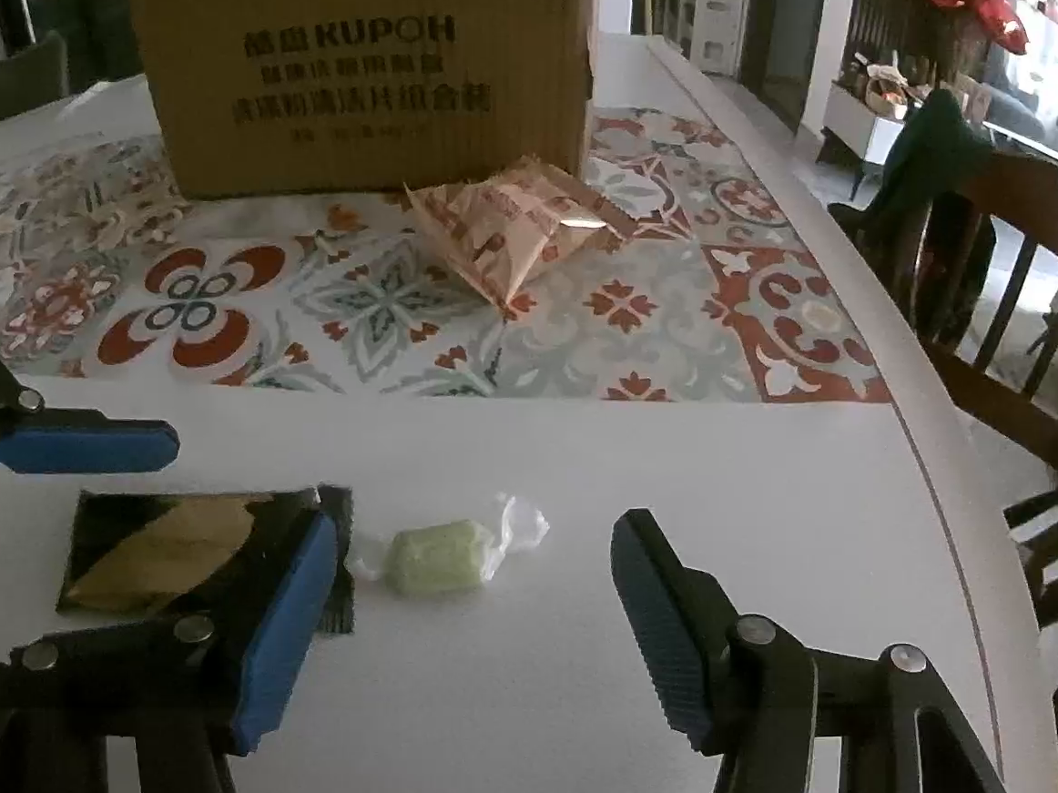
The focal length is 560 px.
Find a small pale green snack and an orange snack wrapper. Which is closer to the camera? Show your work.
Small pale green snack: pixel (437, 559), depth ≈ 13.0 cm
Orange snack wrapper: pixel (503, 230), depth ≈ 20.1 cm
Comparison: 13.0 < 20.1
Closer: small pale green snack
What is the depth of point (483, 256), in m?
0.20
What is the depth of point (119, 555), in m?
0.13
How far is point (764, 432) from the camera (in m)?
0.17
